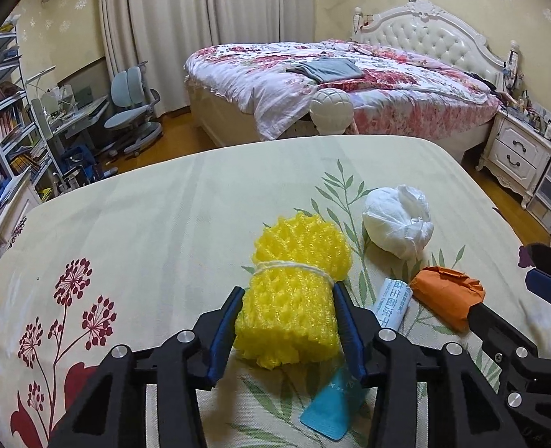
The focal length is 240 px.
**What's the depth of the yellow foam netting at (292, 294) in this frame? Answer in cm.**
around 9.4 centimeters

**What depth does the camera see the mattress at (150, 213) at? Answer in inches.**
around 8.0 inches

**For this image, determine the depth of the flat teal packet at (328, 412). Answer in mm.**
around 83 millimeters

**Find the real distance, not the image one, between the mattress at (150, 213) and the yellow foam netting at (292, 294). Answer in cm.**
around 17.2 centimeters

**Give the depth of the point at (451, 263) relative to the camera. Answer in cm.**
around 13.9 centimeters

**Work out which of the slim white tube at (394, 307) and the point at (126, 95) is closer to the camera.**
the slim white tube at (394, 307)

